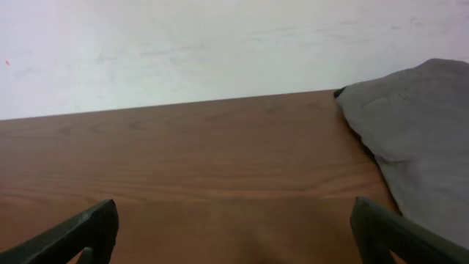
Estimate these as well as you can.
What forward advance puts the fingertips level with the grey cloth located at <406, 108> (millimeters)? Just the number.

282

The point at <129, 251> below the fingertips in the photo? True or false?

true

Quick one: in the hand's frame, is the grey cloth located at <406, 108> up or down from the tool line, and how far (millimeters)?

down by 51

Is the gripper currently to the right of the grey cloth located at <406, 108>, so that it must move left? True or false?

false

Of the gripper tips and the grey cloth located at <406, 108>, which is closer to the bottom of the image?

the gripper tips

